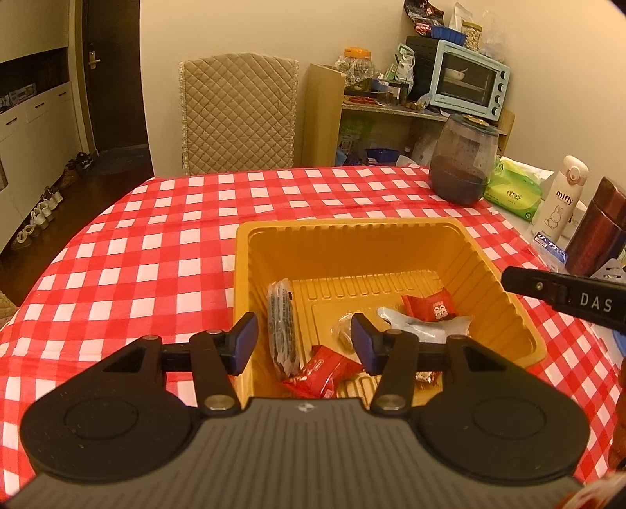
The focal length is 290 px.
Where along the depth axis is the green tissue pack at (512, 192), counting from the camera (centimeters)? No need to be exact.

51 cm

Where along the depth axis is the dark jar at (463, 160), counting from the camera (centimeters)? No need to be exact.

46 cm

Where along the depth axis is the yellow tray at (352, 242), counting from the camera (centimeters)? No need to be exact.

32 cm

Where along the depth axis is the quilted chair at (238, 113), counting from the camera (centimeters)? No need to be exact.

97 cm

Where along the depth axis is the point at (377, 116), counting from the camera (centimeters)? No need to be exact.

131 cm

Where along the depth axis is the point at (74, 226), counting from the camera (centimeters)? No need to be exact.

155 cm

